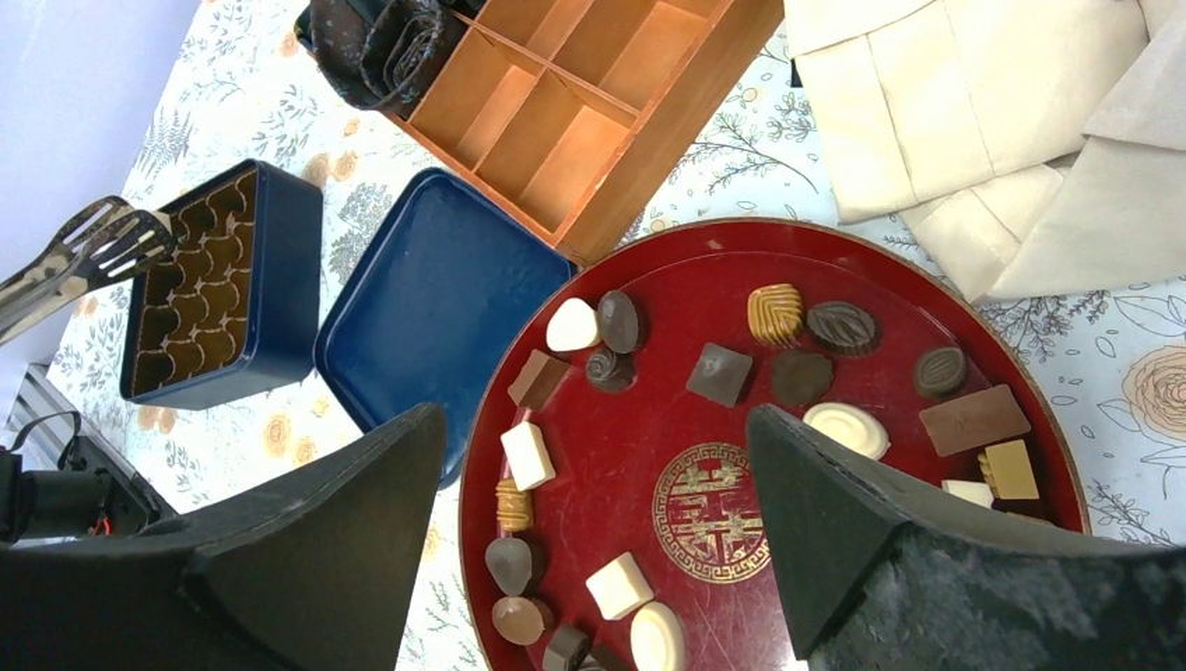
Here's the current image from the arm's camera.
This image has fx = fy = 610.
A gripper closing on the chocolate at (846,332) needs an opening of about 0.024 m.
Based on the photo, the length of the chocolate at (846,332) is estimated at 0.033 m.
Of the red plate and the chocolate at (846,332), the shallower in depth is the chocolate.
